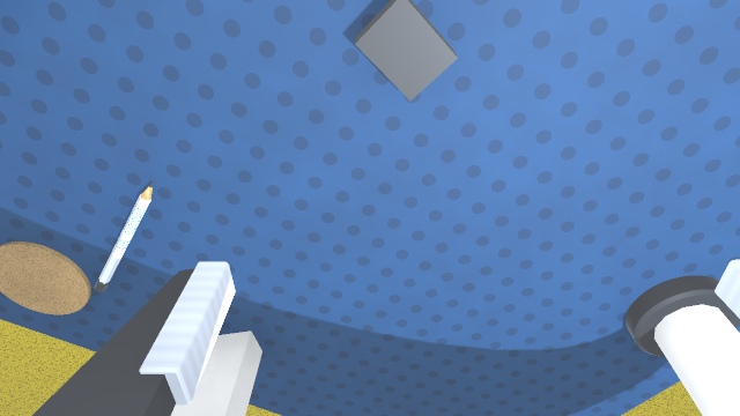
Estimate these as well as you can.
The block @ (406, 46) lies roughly 202 millimetres from the fingertips.
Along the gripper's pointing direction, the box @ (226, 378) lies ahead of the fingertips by 181 millimetres.
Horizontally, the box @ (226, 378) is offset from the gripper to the left.
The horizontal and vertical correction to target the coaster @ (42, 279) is 324 millimetres to the left and 203 millimetres down.
